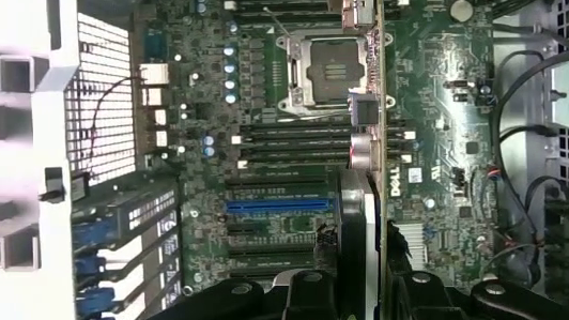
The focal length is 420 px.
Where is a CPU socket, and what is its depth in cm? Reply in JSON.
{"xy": [327, 60], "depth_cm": 37.2}
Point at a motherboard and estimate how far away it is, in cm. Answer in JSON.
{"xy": [266, 65], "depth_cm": 37.1}
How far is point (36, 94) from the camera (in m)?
0.22
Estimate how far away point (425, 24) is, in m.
0.38
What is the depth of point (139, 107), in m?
0.34
